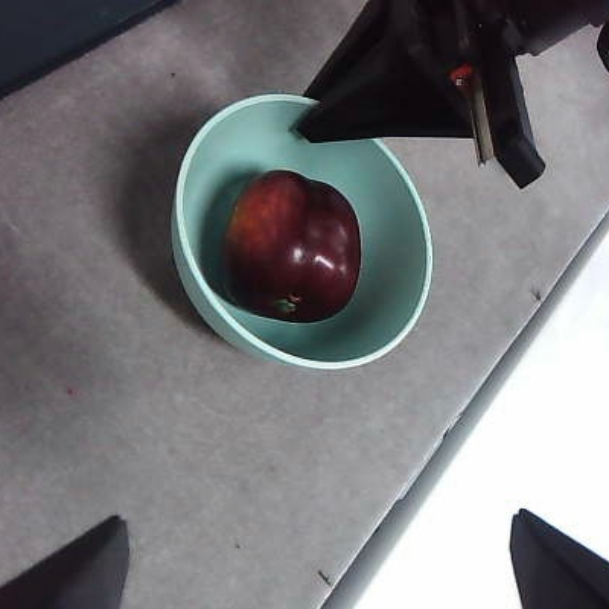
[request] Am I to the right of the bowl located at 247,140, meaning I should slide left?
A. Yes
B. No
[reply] A
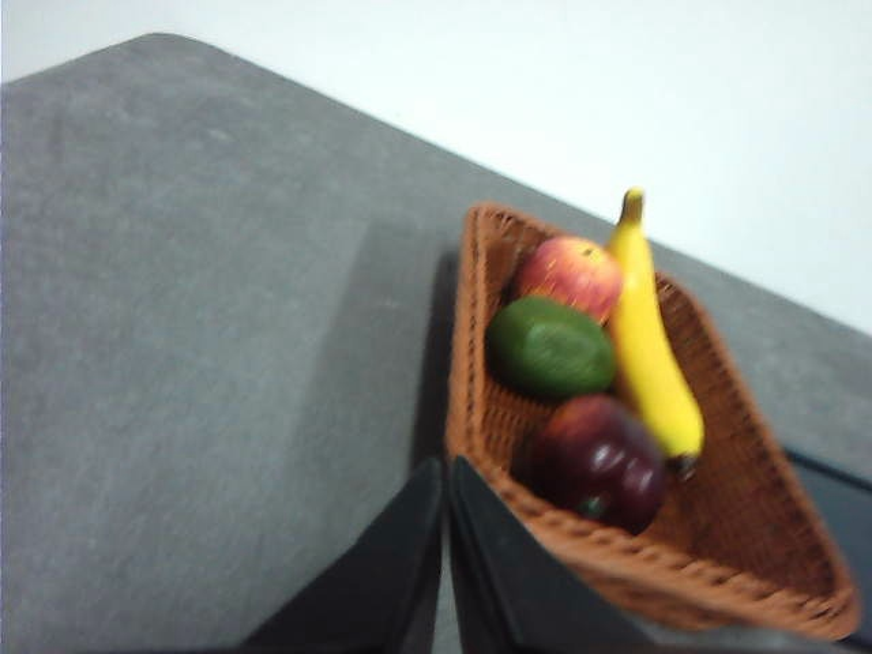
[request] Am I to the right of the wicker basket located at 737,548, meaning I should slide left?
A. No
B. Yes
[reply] A
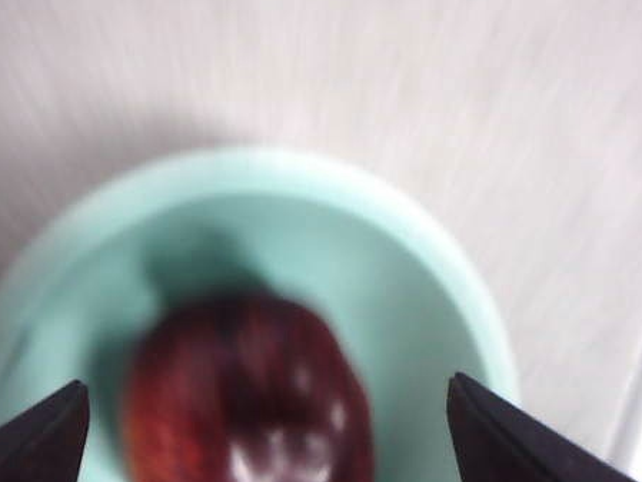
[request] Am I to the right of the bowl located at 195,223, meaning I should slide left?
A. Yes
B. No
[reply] A
